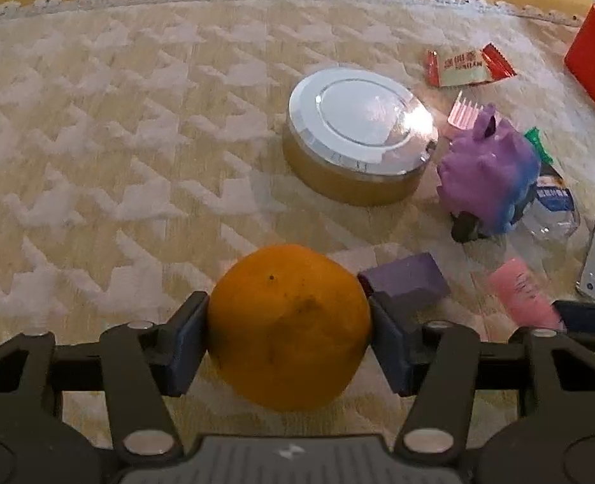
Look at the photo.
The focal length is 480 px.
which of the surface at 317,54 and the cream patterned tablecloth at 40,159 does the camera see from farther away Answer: the surface at 317,54
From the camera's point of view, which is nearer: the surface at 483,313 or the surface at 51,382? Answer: the surface at 51,382
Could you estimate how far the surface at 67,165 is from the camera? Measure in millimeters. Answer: ~210 millimeters
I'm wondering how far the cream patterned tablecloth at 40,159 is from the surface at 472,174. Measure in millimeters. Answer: ~203 millimeters
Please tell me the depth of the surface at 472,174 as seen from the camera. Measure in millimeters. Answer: ~192 millimeters
